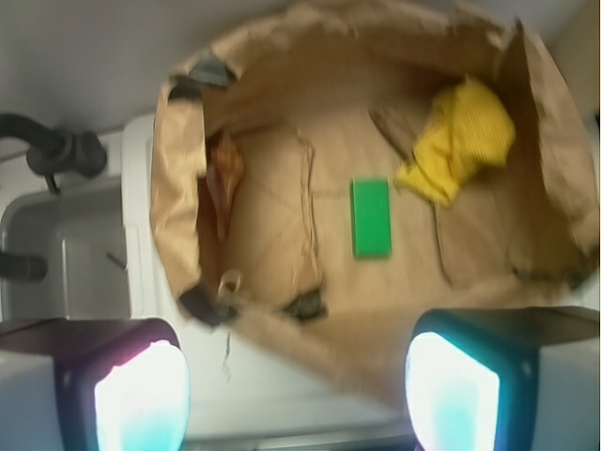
Relative to the camera, the point at (418, 130) sits at a depth of 25 cm.
Relative to the camera, the point at (382, 15) sits at a depth of 18 cm.
Relative to the camera, the point at (159, 77) sits at a depth of 25 cm.
Relative to the camera, the point at (324, 76) sits at a depth of 24 cm.
Relative to the camera, the point at (370, 379) sits at a depth of 14 cm.
